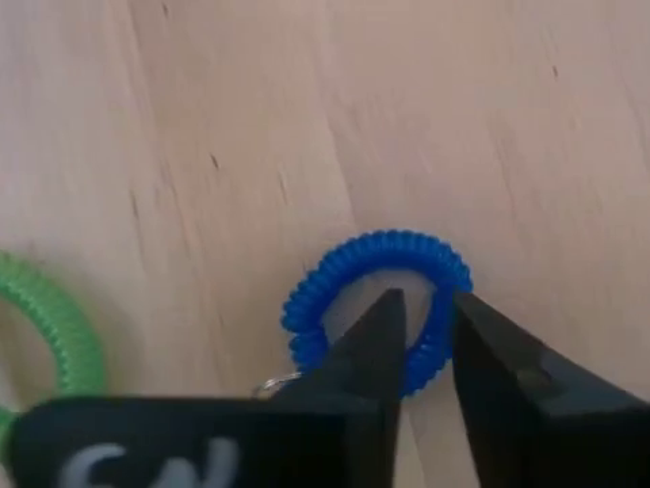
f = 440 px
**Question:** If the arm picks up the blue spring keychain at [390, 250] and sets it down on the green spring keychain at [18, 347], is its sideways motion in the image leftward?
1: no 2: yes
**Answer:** 2

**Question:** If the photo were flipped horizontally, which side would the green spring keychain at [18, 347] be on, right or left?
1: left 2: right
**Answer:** 2

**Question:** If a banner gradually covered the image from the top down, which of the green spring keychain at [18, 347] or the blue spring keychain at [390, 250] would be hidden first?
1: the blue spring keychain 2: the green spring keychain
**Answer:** 1

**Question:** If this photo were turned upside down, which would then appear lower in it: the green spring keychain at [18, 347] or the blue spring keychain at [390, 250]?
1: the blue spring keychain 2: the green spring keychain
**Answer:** 1

